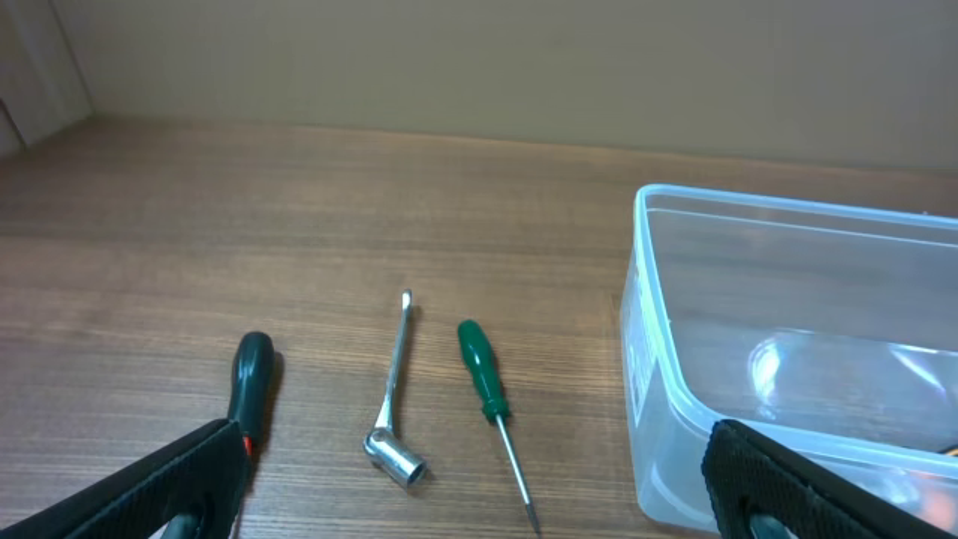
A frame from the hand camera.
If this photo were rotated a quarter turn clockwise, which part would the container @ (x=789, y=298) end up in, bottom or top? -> Bottom.
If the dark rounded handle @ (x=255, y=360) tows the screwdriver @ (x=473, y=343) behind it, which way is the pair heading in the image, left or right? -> Left.
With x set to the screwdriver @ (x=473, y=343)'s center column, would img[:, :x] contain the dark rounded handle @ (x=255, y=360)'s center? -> Yes.
